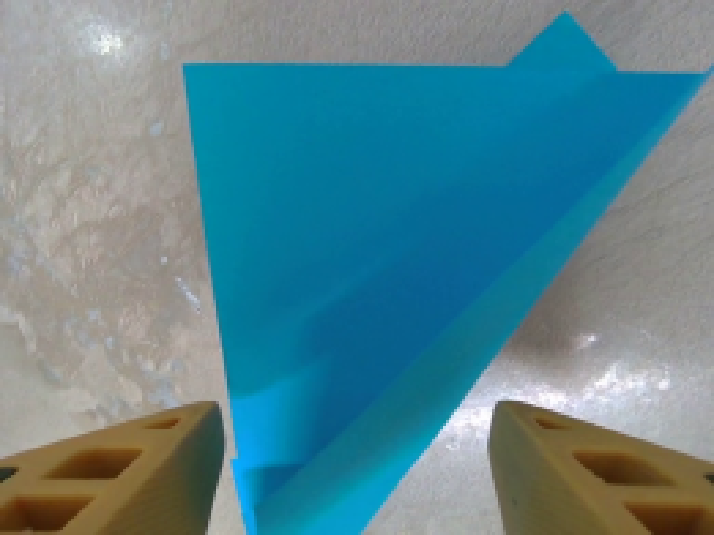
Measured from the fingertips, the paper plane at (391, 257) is 3.7cm away.
